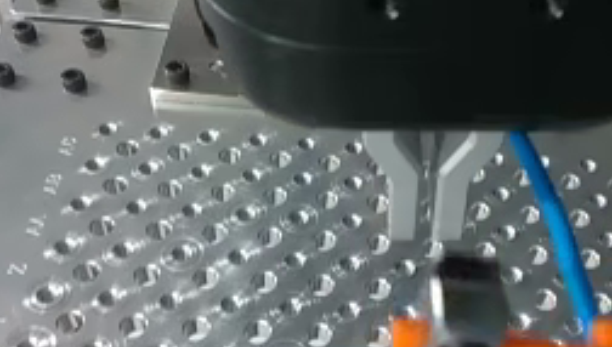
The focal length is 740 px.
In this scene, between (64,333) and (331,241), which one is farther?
(331,241)

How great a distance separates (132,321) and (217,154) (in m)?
0.081

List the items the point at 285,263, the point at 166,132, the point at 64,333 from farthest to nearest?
1. the point at 166,132
2. the point at 285,263
3. the point at 64,333

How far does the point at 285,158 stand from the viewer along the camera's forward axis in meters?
0.303

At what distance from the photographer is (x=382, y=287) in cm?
26.0

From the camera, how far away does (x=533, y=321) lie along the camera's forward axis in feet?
0.826

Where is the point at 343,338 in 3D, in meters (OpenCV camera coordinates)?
(0.013, 0.055, 0.245)

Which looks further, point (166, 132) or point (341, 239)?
point (166, 132)

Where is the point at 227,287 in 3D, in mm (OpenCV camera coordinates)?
(-27, 39, 258)

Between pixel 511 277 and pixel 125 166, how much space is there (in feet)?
0.506

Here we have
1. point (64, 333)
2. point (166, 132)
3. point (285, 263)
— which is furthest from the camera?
point (166, 132)

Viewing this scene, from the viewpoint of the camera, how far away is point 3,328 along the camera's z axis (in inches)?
9.65

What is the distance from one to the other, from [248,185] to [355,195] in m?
0.042

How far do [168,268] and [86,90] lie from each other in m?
0.103

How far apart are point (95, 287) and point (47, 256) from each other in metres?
0.023

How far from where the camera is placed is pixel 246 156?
30.2cm

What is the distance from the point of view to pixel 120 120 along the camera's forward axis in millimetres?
314

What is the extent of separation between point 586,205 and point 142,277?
0.173 meters

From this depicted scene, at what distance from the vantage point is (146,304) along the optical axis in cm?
25.3

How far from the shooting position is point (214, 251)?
0.269 m

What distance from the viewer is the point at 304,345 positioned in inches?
9.56

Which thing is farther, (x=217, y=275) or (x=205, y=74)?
(x=205, y=74)

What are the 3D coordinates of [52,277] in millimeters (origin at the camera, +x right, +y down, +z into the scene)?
(-86, 35, 259)
